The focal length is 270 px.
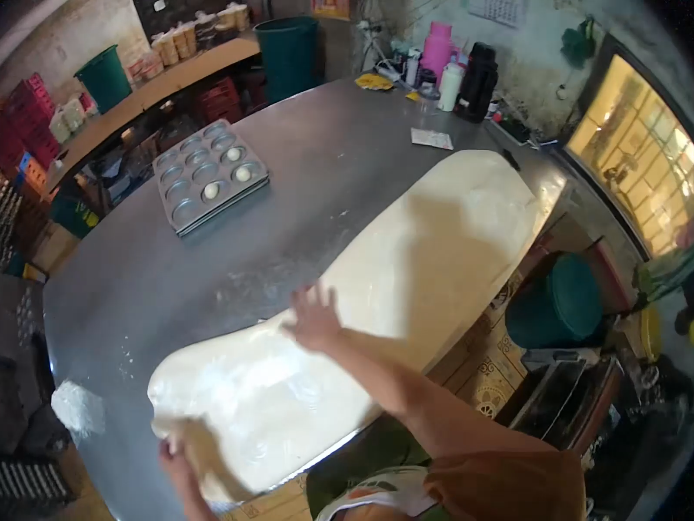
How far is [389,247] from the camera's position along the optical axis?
0.703 m

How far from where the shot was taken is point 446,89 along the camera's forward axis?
35.74 inches

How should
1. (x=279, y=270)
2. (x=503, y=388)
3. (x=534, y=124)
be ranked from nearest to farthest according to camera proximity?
(x=279, y=270) → (x=534, y=124) → (x=503, y=388)

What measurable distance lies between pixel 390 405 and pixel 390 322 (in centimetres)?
23.2

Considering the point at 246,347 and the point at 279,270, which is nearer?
the point at 246,347

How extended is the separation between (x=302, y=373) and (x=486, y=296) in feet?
1.742

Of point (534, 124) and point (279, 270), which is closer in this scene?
point (279, 270)

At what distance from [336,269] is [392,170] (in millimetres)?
692

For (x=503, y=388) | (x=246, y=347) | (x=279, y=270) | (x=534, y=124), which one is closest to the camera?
(x=246, y=347)

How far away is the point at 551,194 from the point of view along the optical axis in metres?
0.914

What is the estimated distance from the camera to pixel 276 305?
64.7 cm

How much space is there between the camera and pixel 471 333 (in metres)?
1.403

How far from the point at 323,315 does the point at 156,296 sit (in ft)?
1.599

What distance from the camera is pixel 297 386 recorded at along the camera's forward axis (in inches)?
21.64

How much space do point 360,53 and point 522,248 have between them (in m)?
1.415

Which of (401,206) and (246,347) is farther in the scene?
(401,206)

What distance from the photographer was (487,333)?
1.404 meters

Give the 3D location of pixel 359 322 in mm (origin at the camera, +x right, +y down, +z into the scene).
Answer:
(29, 144, 607)

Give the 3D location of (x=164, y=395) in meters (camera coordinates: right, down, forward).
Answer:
(-0.454, 0.340, 0.491)

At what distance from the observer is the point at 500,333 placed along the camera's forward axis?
1.403 meters

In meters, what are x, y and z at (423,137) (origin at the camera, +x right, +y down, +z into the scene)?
(0.303, -0.475, 0.934)

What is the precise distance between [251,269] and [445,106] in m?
1.025

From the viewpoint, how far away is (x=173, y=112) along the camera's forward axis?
1951 millimetres
